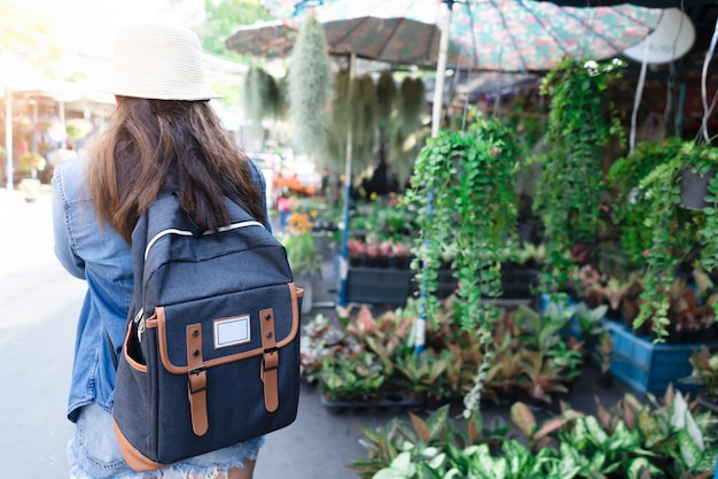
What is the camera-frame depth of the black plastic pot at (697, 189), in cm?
178.7
